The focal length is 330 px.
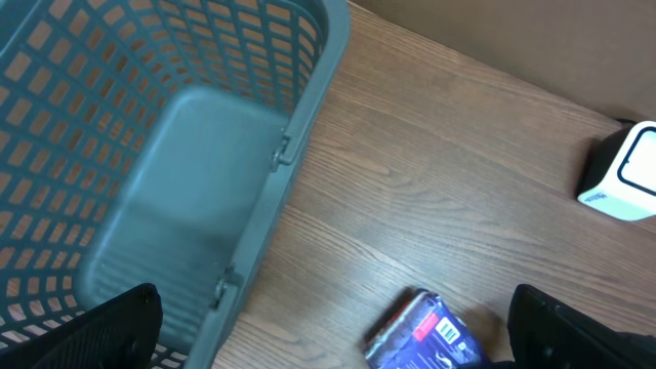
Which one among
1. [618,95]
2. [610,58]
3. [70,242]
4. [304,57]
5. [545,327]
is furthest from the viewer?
[618,95]

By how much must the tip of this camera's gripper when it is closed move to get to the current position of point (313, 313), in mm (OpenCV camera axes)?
(-23, 150, 385)

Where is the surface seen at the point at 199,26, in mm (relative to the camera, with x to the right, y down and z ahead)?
(-150, -184, 380)

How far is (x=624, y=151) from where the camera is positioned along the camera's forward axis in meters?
0.463

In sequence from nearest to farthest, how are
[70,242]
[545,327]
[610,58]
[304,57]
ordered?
1. [545,327]
2. [304,57]
3. [70,242]
4. [610,58]

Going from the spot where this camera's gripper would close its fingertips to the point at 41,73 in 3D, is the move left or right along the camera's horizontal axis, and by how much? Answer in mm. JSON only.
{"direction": "left", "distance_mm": 280}

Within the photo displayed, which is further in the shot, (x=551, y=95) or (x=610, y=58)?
(x=551, y=95)

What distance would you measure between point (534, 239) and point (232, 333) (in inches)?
18.61

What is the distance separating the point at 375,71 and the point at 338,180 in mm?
207

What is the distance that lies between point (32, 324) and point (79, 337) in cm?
42.5

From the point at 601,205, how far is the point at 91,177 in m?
0.732

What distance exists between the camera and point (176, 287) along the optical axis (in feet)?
1.538

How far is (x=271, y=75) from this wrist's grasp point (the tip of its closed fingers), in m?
0.377

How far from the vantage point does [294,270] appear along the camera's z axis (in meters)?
0.494

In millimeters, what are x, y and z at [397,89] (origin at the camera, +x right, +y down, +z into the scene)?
(115, -164, 568)

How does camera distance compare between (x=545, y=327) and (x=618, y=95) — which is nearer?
(x=545, y=327)

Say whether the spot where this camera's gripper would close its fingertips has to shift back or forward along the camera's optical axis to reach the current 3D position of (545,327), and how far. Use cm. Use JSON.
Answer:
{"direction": "back", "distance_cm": 2.4}

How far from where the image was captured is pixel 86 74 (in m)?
0.357

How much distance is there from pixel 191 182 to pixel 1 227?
21.3 cm

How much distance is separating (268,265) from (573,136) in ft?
1.772

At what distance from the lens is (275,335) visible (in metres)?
0.473

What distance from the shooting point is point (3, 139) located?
0.309 m

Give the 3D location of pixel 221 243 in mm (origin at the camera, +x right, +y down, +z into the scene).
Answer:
(-157, 84, 484)

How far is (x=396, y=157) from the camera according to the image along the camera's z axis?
539mm

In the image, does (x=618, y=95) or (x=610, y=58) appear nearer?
(x=610, y=58)

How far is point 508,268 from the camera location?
49.8 centimetres

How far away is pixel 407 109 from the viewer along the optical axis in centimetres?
55.9
